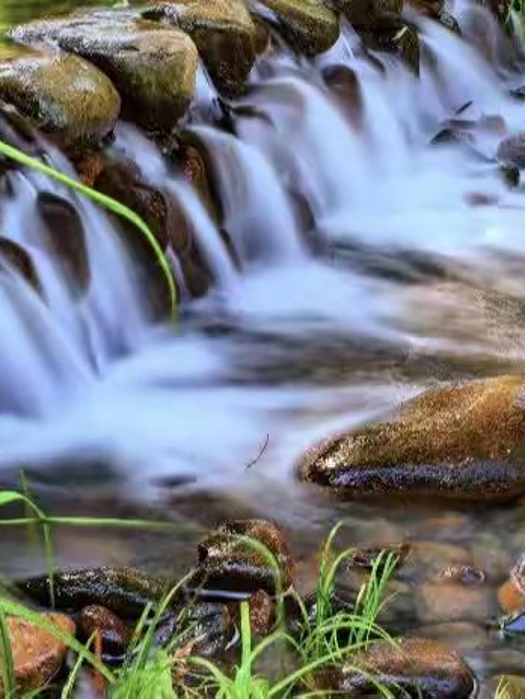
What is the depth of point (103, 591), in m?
2.39
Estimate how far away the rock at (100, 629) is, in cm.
225.6
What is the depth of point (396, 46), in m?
6.86
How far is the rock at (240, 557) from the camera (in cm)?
248.2
